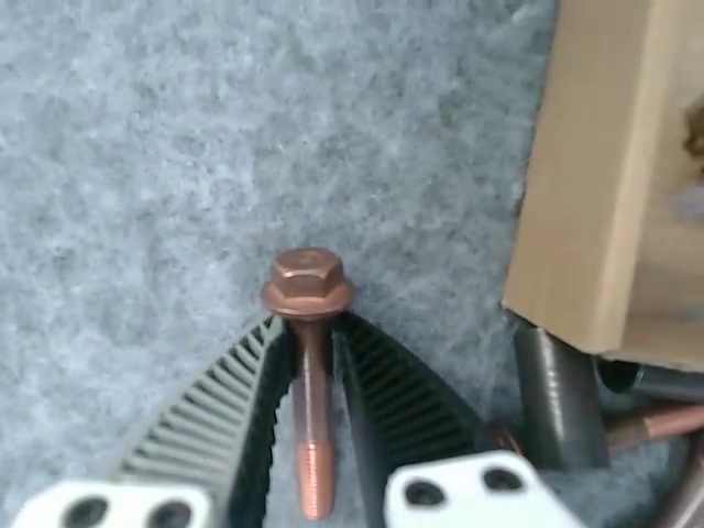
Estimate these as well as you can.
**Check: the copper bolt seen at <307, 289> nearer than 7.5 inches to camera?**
Yes

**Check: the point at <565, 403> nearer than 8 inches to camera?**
Yes

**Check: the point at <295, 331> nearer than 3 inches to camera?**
No

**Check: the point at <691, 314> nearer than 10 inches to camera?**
Yes

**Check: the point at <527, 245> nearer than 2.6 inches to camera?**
No

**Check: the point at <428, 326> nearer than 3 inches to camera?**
No

